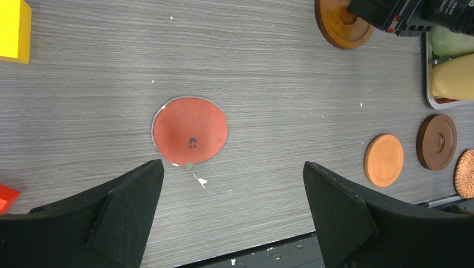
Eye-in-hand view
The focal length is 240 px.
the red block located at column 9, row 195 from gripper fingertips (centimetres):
21
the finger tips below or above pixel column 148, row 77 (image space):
below
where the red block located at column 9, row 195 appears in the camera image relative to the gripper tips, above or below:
below
